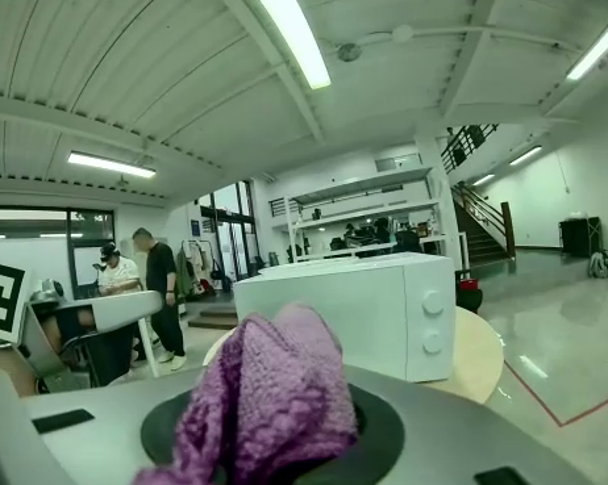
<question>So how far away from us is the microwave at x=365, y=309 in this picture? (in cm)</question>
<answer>35</answer>
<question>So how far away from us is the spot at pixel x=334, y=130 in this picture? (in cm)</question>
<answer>297</answer>
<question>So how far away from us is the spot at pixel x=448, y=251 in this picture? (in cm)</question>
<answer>232</answer>
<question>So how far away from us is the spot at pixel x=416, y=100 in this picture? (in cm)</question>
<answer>237</answer>
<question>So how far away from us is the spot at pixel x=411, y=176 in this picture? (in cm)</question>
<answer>253</answer>
